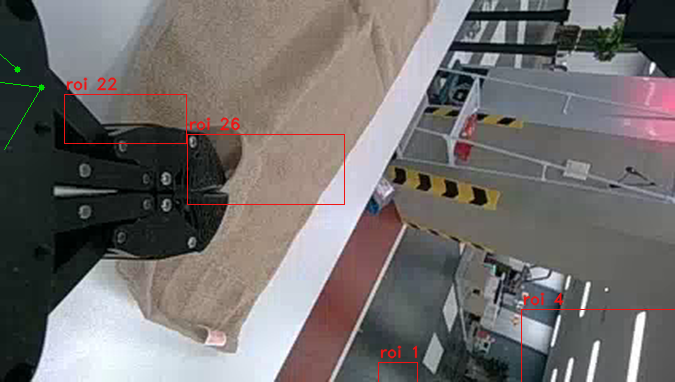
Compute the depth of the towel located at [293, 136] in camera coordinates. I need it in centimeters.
39 centimetres
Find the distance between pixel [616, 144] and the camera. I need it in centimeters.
210 centimetres
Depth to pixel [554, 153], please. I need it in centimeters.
220 centimetres
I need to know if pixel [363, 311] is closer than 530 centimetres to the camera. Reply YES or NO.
YES
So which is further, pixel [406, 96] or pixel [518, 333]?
Pixel [518, 333]
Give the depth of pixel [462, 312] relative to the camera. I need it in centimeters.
848 centimetres
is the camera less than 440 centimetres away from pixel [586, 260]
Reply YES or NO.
YES
